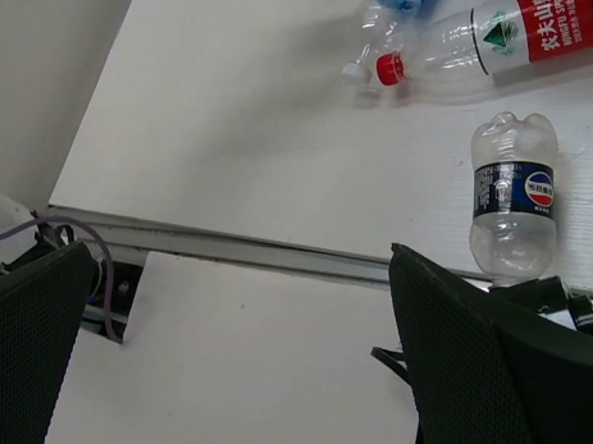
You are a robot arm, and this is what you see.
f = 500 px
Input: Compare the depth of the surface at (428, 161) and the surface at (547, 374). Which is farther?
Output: The surface at (428, 161)
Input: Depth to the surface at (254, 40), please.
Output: ~71.7 centimeters
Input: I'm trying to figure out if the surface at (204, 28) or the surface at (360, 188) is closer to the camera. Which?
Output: The surface at (360, 188)
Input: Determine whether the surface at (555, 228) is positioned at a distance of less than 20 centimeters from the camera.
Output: Nope
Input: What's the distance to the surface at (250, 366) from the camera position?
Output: ~52.8 centimeters
